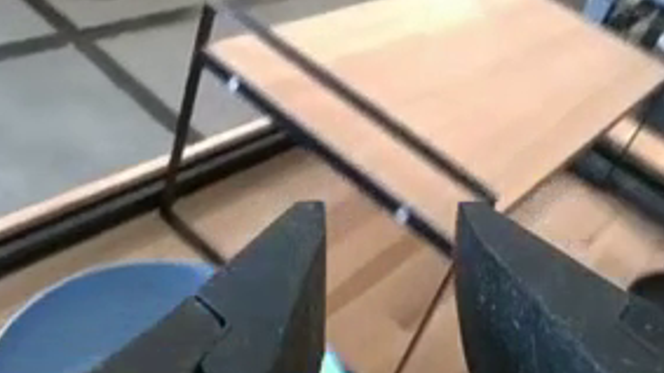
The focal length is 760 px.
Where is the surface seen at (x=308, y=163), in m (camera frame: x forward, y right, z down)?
(0.654, -0.020, -0.021)

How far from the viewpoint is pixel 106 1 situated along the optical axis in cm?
246.9

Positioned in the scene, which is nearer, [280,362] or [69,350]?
[280,362]

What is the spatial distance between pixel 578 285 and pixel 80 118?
2.017m

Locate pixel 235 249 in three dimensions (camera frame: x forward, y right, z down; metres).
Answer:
(0.551, -0.069, 0.044)

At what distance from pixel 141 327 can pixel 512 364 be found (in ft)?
1.319

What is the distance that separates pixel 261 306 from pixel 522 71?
0.530 m

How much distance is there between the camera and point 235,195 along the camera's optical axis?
1.946ft

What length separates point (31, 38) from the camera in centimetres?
216.7

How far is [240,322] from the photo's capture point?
0.070m

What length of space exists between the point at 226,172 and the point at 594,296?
1.764 feet

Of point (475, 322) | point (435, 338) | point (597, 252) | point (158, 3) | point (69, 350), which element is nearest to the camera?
point (475, 322)

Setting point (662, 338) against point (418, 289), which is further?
point (418, 289)

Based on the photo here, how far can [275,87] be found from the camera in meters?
0.447

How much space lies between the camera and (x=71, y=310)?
0.436 m

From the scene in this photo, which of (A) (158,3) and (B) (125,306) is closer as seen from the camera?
(B) (125,306)

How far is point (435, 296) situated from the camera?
561 mm

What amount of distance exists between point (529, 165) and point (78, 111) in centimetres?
171.8

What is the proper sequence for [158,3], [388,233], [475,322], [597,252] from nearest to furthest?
[475,322] → [388,233] → [597,252] → [158,3]

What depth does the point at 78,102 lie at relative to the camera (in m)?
2.018

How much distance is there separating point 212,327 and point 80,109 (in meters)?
2.044

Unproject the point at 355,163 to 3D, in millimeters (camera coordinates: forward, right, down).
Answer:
(413, 13, -13)

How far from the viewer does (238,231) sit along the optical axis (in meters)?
0.563
